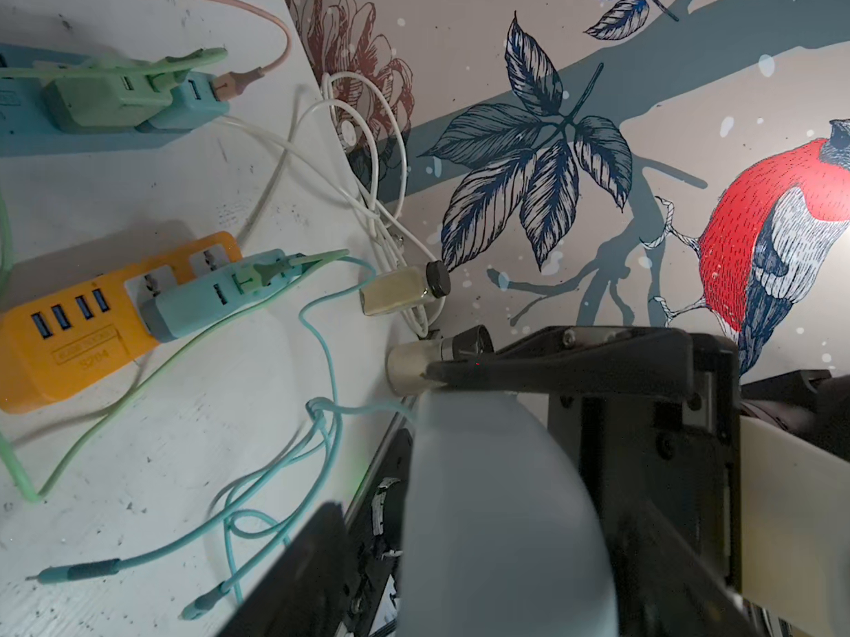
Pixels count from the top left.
How far to the side of the end effector does the orange plastic power strip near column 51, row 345 lie, in cm? Count right as positive.

-21.6

Tell me how much farther the gripper must advance to line up with the orange plastic power strip. I need it in cm.

12.6

